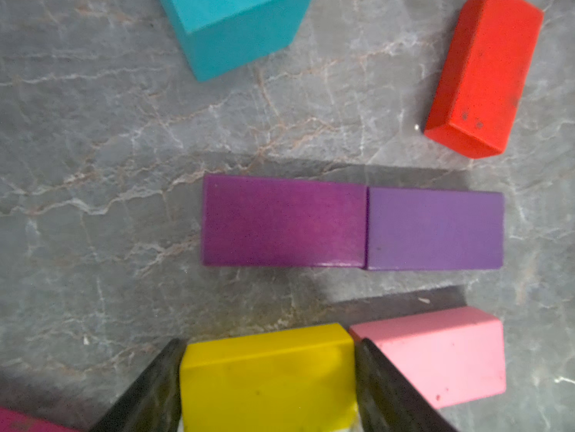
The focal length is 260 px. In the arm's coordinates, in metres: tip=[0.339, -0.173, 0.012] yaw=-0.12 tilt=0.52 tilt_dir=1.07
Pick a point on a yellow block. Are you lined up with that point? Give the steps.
Yellow block: at (274, 381)
Where the gripper would land: (268, 349)
Offset right in the picture ≈ 0.001 m
Offset up in the picture ≈ -0.005 m
Picture right, in the arm's axes = (cos(yaw), sin(yaw)) = (cos(-0.12), sin(-0.12)) = (0.993, -0.120)
Picture up, in the arm's axes = (-sin(yaw), cos(yaw)) = (0.120, 0.993)
Move = offset right · picture right + offset up · picture up = 0.001 · (0.993, -0.120) + (-0.005) · (0.120, 0.993) = (0.000, -0.005) m
Goal = tip + move = (0.339, -0.173) + (0.000, -0.005) = (0.339, -0.178) m
Length of the move = √(0.000² + (-0.005)²) = 0.005 m
Lined up (within 0.02 m)? 0.005 < 0.02, so yes
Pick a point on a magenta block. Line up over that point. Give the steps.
Magenta block: at (274, 222)
Where the gripper would land: (268, 349)
Offset right in the picture ≈ 0.001 m
Offset up in the picture ≈ 0.044 m
Picture right, in the arm's axes = (cos(yaw), sin(yaw)) = (cos(-0.12), sin(-0.12)) = (0.993, -0.120)
Picture up, in the arm's axes = (-sin(yaw), cos(yaw)) = (0.120, 0.993)
Move = offset right · picture right + offset up · picture up = 0.001 · (0.993, -0.120) + 0.044 · (0.120, 0.993) = (0.006, 0.044) m
Goal = tip + move = (0.339, -0.173) + (0.006, 0.044) = (0.345, -0.129) m
Length of the move = √(0.006² + 0.044²) = 0.044 m
Lined up before moving (within 0.02 m)? 0.044 ≥ 0.02, so no
